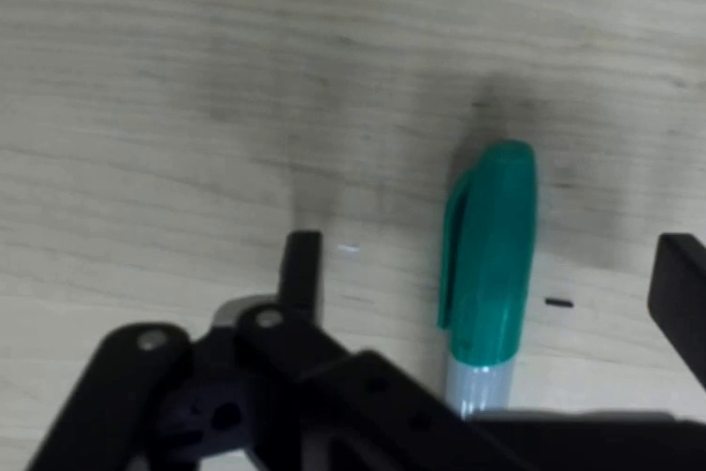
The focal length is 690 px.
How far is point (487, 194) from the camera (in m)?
0.15
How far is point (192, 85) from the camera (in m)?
0.15
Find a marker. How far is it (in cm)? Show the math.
Location: (491, 200)
Opposite edges: (441, 275), (528, 281)
Span in pixels = sqrt((528 - 441)^2 + (281 - 275)^2) = 87 px
True span ≈ 2.1 cm
Distance from the camera = focal length * true span / span in pixels = 690 * 2.1 / 87 = 16.7 cm
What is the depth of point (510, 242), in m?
0.15
